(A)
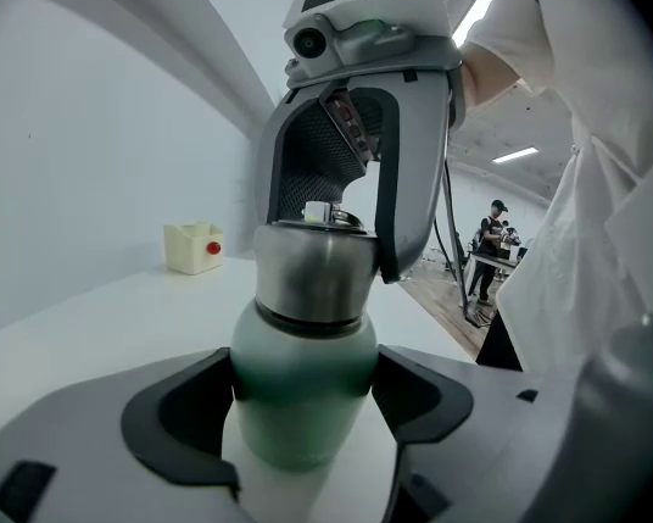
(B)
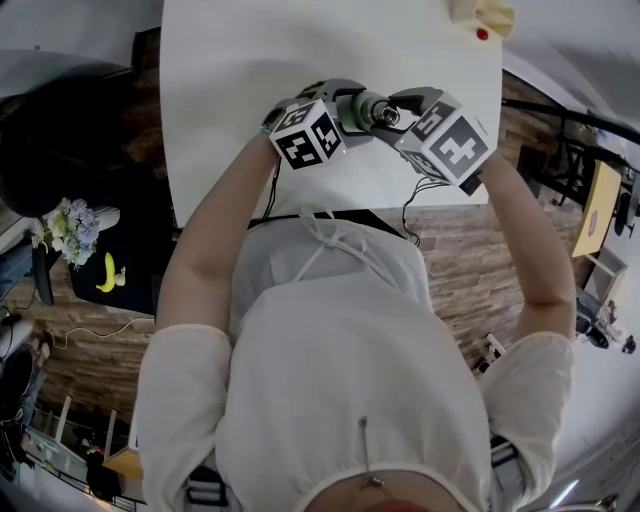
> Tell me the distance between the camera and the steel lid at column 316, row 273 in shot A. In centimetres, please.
6.8
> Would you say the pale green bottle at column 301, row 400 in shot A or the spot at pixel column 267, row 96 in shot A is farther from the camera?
spot at pixel column 267, row 96 in shot A
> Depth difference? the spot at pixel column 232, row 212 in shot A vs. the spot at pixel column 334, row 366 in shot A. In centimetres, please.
82.6
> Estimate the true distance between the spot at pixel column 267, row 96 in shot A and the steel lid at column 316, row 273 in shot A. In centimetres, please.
109.0
